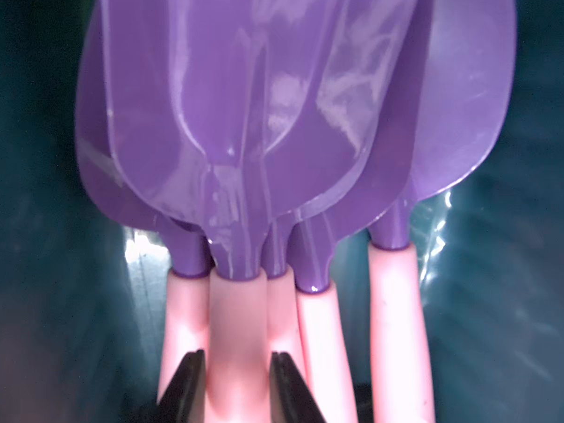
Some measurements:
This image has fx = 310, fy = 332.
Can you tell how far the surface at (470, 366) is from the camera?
14.6 cm
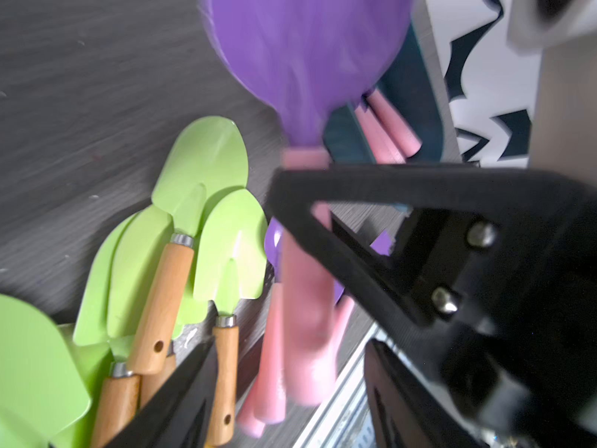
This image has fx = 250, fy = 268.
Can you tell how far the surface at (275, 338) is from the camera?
21.9 cm
